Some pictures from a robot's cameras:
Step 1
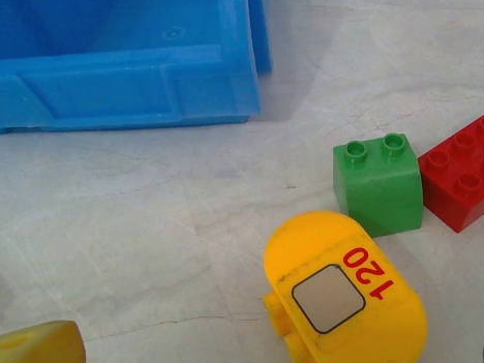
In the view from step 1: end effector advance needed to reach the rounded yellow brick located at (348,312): 3 cm
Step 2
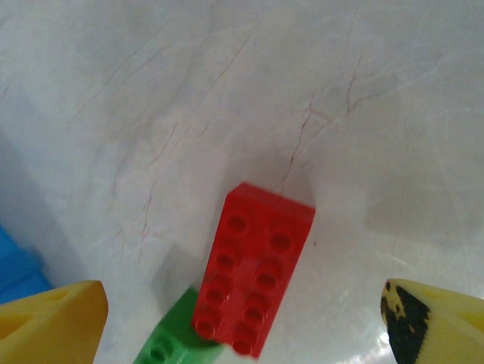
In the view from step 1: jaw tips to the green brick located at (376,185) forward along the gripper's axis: 8 cm
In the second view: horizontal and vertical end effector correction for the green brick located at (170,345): left 3 cm and down 4 cm
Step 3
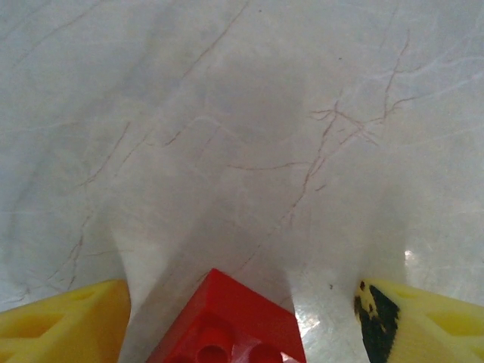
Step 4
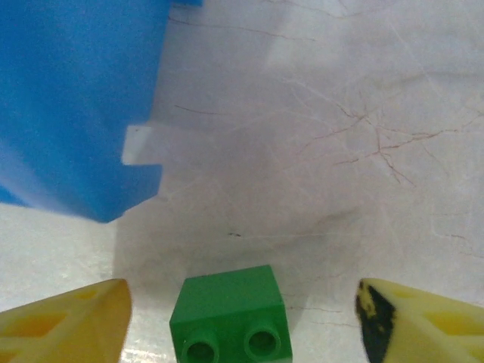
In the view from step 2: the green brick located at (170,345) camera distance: 12 cm
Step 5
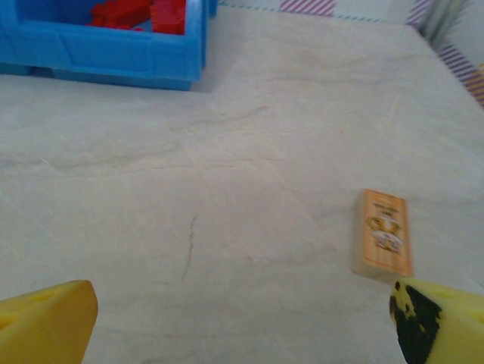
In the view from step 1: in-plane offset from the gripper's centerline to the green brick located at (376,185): right 4 cm and up 0 cm
